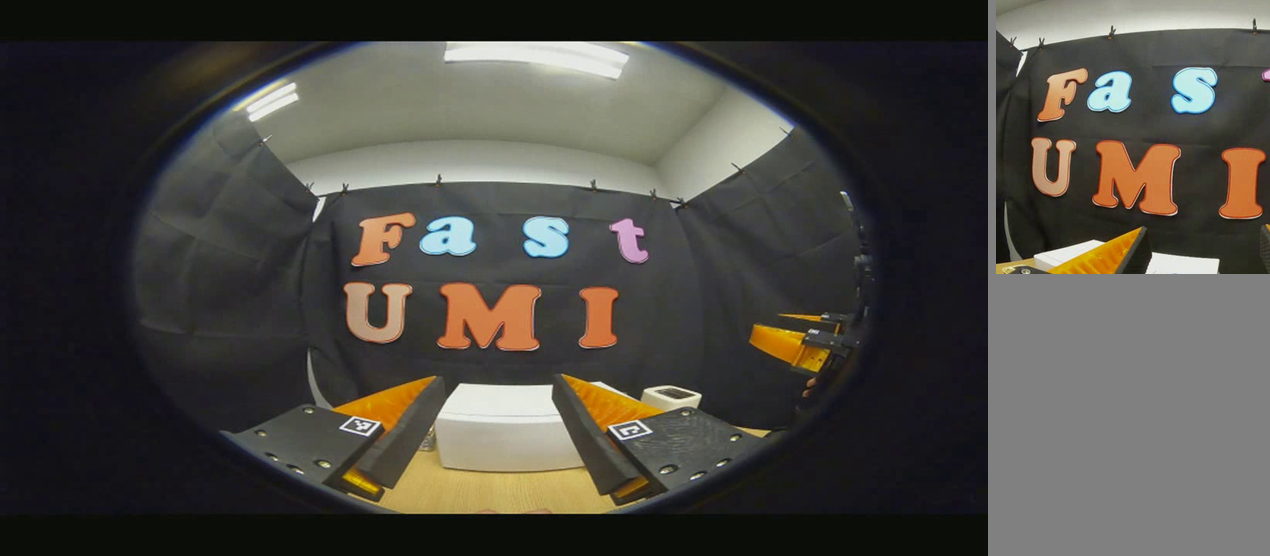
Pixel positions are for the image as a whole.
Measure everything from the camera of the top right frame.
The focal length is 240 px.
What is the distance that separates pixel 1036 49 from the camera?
132.3cm

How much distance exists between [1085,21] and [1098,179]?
1711 mm

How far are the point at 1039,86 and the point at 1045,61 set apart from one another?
7.38 inches

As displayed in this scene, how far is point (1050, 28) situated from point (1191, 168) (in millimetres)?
2122

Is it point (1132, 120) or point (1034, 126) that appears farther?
point (1034, 126)

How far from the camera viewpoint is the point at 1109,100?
1.00 metres

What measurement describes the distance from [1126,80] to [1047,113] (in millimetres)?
431

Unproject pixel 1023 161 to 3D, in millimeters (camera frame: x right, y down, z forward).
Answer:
(-558, 139, 1068)

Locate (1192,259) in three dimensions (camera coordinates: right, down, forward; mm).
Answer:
(146, 410, 583)

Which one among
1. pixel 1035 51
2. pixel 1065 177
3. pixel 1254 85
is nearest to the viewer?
pixel 1254 85

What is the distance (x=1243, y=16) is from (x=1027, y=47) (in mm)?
1694

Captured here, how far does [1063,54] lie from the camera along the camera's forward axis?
1210mm

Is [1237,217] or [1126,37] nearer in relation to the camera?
[1237,217]

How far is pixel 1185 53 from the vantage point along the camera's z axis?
37.46 inches

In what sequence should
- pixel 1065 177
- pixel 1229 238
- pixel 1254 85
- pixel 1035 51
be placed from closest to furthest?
pixel 1229 238, pixel 1254 85, pixel 1065 177, pixel 1035 51

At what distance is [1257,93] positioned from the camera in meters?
0.78

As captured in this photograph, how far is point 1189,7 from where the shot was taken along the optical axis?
1668mm

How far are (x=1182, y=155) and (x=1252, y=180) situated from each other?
0.881ft

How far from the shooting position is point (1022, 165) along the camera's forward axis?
1.06 metres

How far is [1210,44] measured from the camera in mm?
928

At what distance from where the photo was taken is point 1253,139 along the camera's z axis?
73.9 centimetres

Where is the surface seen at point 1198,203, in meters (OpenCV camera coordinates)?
(0.215, 0.267, 0.753)

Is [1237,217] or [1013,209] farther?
[1013,209]
